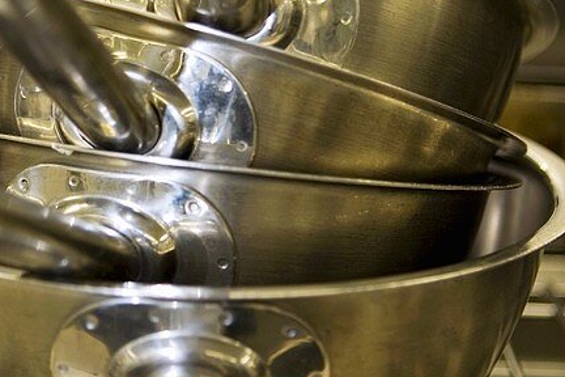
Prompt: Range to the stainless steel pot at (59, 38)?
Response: 61.5 centimeters, roughly.

